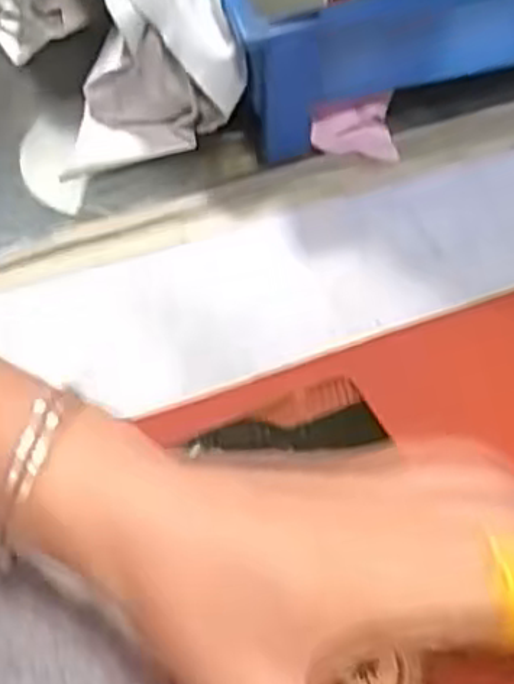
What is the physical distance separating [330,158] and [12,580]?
260mm

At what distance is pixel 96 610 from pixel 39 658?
0.025 meters

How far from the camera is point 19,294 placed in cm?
42.5

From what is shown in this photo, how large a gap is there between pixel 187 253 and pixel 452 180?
0.136 meters

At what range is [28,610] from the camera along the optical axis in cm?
33.6

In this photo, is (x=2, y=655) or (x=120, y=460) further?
(x=2, y=655)

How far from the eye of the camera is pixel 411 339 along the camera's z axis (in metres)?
0.412

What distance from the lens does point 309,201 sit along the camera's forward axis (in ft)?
1.510

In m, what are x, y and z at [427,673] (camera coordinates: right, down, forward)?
(0.054, 0.107, 0.318)

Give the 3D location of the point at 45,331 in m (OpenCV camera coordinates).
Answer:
(-0.095, -0.005, 0.415)

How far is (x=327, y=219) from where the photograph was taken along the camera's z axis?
449 mm

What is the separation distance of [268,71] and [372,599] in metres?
0.261

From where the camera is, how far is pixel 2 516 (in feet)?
0.868

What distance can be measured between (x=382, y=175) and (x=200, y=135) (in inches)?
3.73

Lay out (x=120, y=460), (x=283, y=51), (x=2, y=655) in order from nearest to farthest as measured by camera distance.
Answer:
(x=120, y=460), (x=2, y=655), (x=283, y=51)

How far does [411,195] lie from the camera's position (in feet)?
1.499

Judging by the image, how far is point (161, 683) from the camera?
0.325 meters

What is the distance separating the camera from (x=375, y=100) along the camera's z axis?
1.591 feet

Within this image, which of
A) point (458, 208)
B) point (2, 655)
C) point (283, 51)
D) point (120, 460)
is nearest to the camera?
point (120, 460)

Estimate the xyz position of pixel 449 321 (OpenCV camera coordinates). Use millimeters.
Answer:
(82, -10, 417)

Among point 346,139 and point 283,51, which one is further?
point 346,139

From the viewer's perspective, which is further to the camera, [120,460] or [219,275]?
[219,275]

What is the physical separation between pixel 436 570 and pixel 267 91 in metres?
0.264
